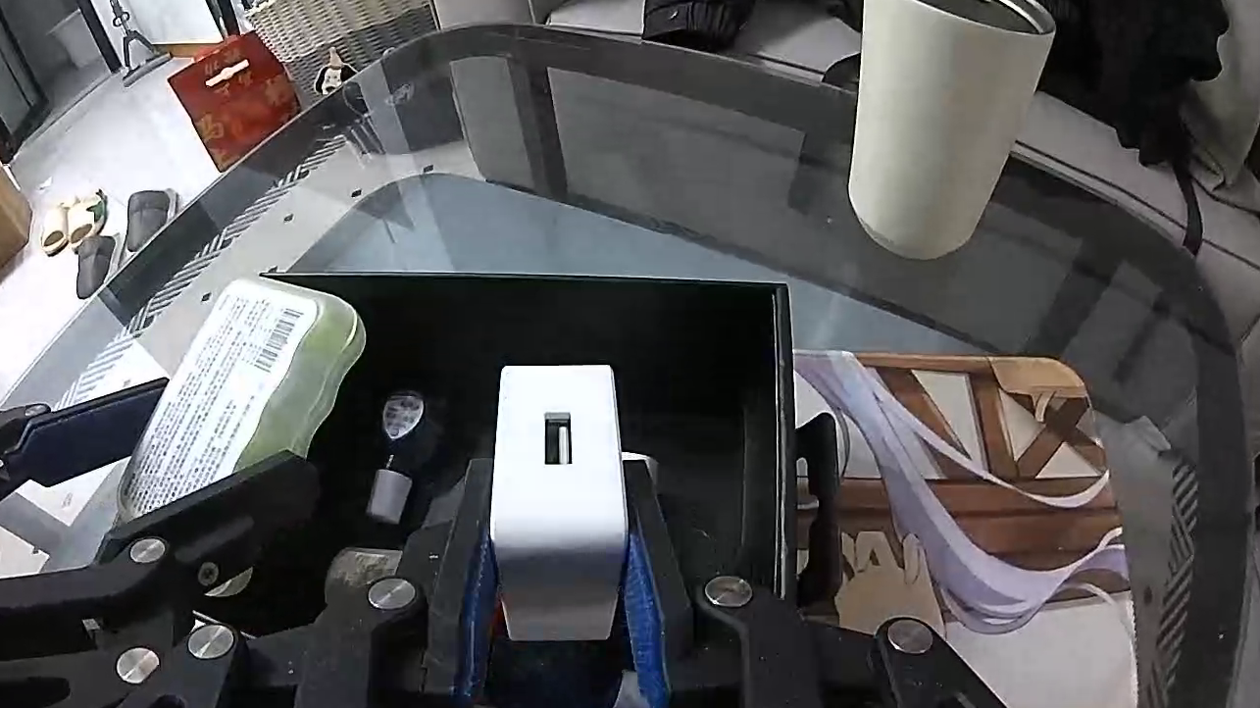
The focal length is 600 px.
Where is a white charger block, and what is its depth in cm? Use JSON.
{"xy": [557, 495], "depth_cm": 9.9}
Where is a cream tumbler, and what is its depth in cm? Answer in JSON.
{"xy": [955, 48], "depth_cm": 16.1}
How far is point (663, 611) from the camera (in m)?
0.08
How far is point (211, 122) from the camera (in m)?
1.19
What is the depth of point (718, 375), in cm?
18.5
